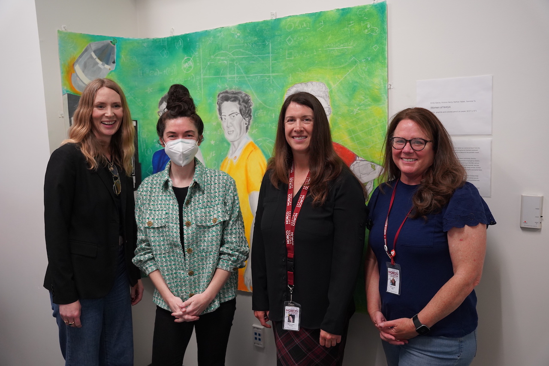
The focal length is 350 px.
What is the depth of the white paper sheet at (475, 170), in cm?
181.1
